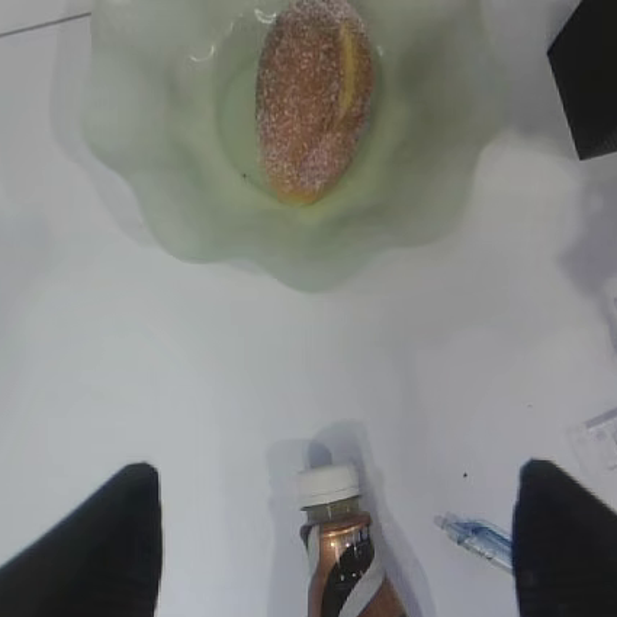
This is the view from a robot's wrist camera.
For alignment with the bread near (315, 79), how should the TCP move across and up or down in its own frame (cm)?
left 0.9, up 5.9
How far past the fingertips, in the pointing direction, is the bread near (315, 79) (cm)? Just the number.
27.9
